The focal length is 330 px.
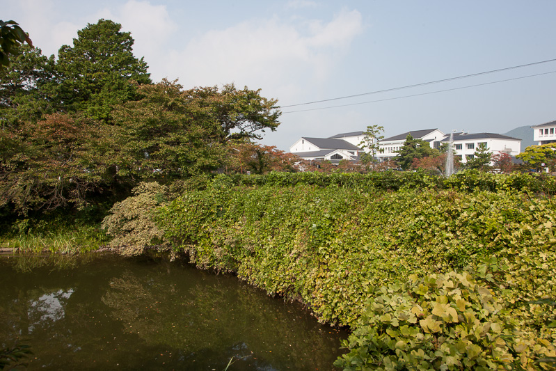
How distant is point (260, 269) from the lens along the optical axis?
257 inches

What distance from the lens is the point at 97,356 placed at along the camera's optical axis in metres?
4.86

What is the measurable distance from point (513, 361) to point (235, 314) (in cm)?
474

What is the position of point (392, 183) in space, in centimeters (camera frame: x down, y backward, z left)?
(-5, -777, -274)

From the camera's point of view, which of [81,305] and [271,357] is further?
[81,305]

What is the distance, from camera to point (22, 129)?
11.6 m

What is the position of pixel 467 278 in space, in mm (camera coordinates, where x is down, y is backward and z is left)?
(845, -2957, -1722)

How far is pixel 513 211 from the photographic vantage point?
3.76 m

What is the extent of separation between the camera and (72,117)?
516 inches

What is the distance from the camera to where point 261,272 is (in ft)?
21.4

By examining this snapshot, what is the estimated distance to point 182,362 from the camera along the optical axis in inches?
184

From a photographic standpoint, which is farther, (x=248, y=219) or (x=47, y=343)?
(x=248, y=219)

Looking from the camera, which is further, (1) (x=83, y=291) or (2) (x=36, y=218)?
(2) (x=36, y=218)

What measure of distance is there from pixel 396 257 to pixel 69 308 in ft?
21.0

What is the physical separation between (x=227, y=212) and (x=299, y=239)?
2.51m

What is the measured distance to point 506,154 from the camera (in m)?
25.4

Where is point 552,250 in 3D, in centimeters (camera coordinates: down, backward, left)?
(65, -322, -271)

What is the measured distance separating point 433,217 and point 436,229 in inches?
6.7

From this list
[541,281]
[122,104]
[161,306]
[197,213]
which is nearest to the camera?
[541,281]

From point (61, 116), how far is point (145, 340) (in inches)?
384

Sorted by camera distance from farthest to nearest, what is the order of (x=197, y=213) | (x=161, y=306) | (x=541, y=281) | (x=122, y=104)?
(x=122, y=104) → (x=197, y=213) → (x=161, y=306) → (x=541, y=281)

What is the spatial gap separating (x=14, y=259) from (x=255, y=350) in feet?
31.2

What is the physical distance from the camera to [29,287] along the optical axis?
25.9ft
